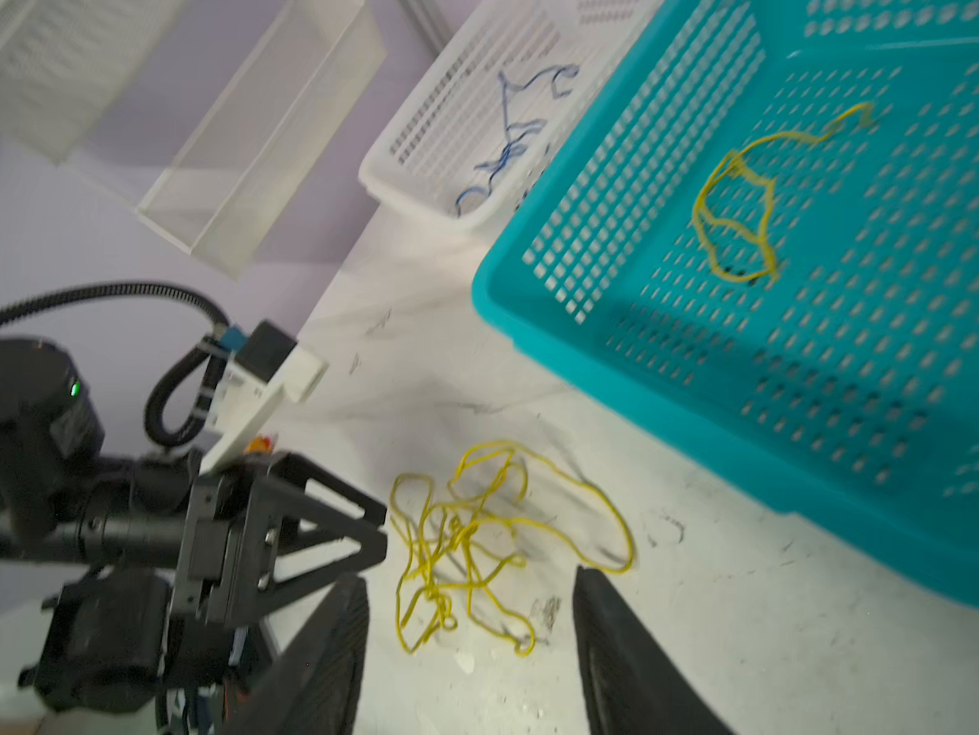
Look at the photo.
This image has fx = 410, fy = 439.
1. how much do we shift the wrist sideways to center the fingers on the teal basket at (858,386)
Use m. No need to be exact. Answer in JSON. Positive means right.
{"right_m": 0.21}
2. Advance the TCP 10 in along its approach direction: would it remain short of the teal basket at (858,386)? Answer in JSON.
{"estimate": false}
